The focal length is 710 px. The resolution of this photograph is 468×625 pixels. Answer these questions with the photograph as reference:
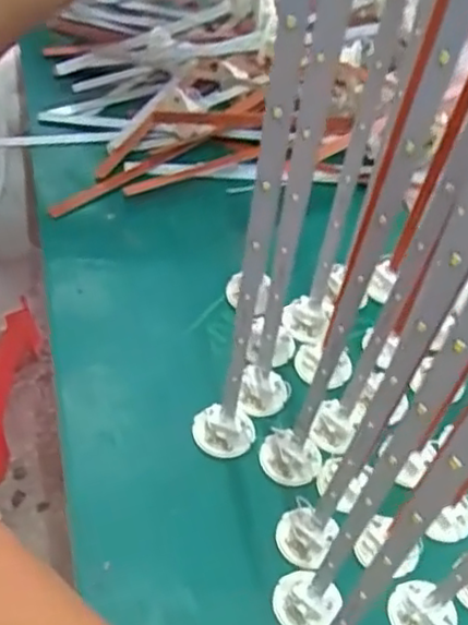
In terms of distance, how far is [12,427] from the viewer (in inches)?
51.29

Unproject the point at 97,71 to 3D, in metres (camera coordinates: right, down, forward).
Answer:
(-0.118, -0.199, 0.680)

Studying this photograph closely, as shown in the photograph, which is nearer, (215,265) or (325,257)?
(325,257)

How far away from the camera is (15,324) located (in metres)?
1.342

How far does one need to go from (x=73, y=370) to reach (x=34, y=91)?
30.3cm

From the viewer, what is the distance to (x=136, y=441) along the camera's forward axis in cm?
44.5

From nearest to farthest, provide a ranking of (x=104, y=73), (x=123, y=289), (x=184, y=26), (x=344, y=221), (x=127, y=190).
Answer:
(x=344, y=221) → (x=123, y=289) → (x=127, y=190) → (x=104, y=73) → (x=184, y=26)

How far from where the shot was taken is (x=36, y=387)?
4.447 feet

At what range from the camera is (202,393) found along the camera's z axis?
467mm

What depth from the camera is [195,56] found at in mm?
690

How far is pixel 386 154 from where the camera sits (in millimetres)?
421

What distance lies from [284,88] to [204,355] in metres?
0.238

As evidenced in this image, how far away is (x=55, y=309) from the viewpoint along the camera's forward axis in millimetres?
520

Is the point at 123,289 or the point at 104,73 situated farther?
the point at 104,73

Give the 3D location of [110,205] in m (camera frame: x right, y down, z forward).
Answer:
(-0.097, -0.078, 0.591)

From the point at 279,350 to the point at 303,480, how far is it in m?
0.099

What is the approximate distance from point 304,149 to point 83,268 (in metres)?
0.240

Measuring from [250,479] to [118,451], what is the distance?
85 mm

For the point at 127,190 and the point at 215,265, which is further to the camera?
the point at 127,190

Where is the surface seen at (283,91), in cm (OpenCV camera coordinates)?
(1.7, -7.6, 28.2)

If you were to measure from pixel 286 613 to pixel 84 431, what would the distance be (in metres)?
0.169

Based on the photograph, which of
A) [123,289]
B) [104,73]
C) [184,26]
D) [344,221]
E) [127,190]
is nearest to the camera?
[344,221]

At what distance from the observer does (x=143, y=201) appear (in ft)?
1.974
